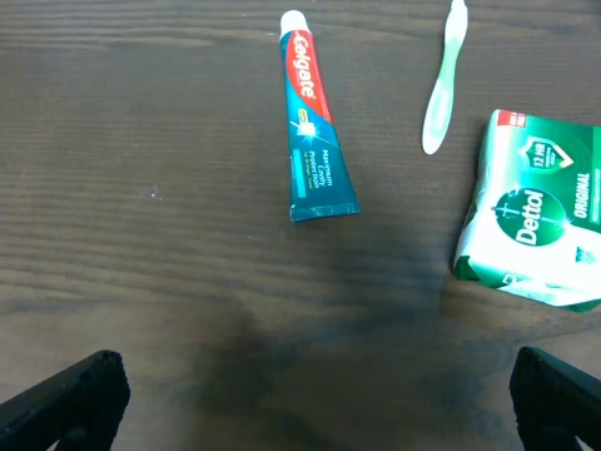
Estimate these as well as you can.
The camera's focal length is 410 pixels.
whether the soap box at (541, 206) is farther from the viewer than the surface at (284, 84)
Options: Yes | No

No

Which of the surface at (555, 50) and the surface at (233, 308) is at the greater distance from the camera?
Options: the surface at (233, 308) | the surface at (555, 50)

the surface at (555, 50)

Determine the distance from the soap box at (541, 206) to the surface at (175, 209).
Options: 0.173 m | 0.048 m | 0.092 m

0.173 m

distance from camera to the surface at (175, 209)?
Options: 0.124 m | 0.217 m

0.217 m

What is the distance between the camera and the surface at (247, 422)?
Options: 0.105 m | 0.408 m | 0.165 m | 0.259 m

0.165 m

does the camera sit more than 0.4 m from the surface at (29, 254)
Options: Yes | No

No

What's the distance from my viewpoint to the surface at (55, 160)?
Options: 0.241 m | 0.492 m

0.241 m

